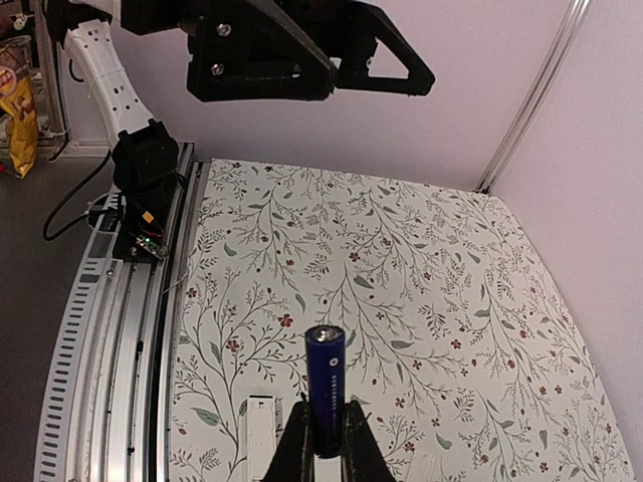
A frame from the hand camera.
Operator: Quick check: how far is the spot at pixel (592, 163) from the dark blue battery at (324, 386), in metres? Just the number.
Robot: 0.732
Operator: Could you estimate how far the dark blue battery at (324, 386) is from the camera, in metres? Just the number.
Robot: 0.084
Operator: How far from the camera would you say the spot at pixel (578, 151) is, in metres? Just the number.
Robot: 0.567
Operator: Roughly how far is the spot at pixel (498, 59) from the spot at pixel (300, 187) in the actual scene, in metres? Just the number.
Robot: 0.510
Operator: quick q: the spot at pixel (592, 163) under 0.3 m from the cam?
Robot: no
